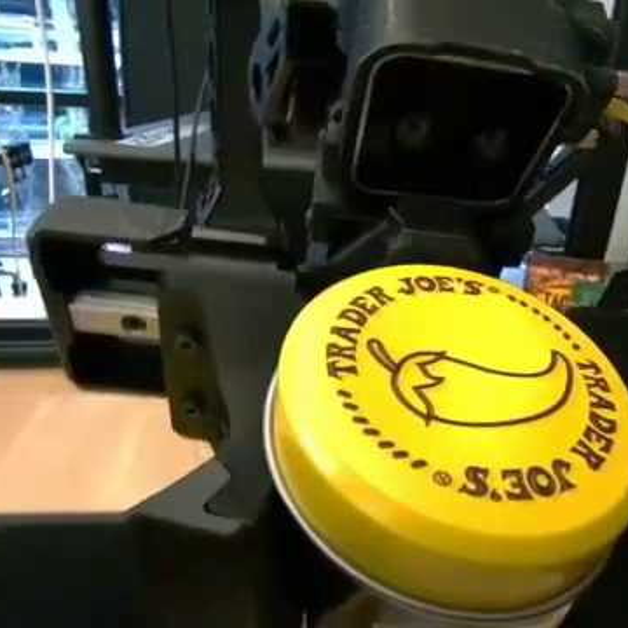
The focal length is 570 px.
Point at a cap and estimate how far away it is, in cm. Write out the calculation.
Location: (457, 447)
Endpoints: (290, 331), (611, 545)
Size in pixels = √((611 − 290)² + (545 − 331)²) = 386 px
Real size ≈ 4.5 cm
Depth = focal length × real size / size in pixels = 570 × 4.5 / 386 = 6.6 cm
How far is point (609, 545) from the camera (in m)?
0.063
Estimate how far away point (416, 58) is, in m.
0.114
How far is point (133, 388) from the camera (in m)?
0.154
